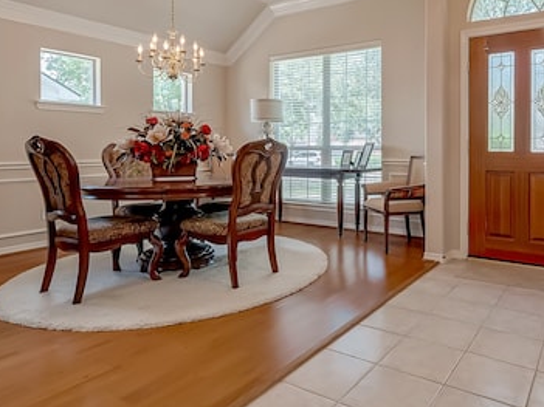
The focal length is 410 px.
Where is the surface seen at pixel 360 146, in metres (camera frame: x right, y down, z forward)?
(1.10, -0.71, 4.89)

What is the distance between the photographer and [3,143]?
4.63 metres

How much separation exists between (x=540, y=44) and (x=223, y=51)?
4.49 metres

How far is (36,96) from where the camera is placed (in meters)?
4.74

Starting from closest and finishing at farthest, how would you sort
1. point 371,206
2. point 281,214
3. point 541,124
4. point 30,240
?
point 541,124 → point 371,206 → point 30,240 → point 281,214

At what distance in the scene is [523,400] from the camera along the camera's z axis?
1.62 m

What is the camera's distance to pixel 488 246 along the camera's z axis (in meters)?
3.41

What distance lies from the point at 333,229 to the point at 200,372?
3.21 meters

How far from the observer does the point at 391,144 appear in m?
4.55

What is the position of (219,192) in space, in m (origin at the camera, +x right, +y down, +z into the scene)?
(-0.35, -0.10, 3.19)

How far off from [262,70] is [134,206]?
2968 mm

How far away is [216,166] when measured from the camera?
17.6ft

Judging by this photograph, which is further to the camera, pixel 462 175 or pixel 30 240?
pixel 30 240

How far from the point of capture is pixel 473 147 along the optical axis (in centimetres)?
338

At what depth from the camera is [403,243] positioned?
420cm

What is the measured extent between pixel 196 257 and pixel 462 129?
258 centimetres

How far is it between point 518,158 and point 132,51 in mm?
4663

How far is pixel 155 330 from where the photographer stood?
262cm

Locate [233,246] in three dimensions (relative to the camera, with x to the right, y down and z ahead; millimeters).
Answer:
(-247, 301, 3209)

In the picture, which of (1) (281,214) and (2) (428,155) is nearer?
(2) (428,155)

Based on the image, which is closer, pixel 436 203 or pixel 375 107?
pixel 436 203

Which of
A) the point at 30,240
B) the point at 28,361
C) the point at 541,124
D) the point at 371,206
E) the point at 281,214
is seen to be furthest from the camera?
the point at 281,214

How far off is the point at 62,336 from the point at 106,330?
21cm
